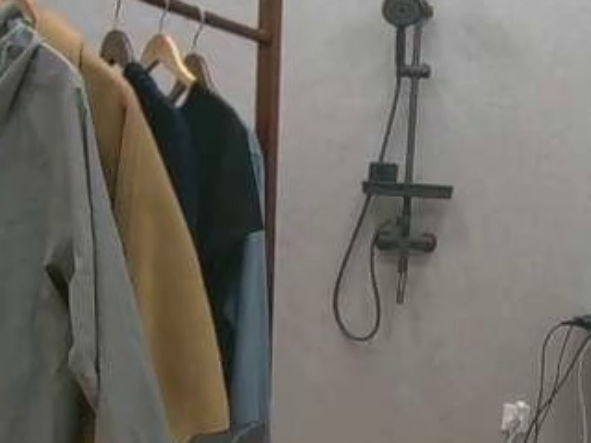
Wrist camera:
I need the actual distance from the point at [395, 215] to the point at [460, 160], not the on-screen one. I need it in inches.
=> 10.7 inches
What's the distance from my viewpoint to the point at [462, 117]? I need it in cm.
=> 227.8 centimeters
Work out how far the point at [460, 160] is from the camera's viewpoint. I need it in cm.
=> 228.4 centimeters
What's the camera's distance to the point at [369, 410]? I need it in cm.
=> 236.7 centimeters
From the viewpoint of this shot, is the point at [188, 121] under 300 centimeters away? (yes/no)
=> Yes
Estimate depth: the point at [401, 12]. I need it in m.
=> 2.114 meters
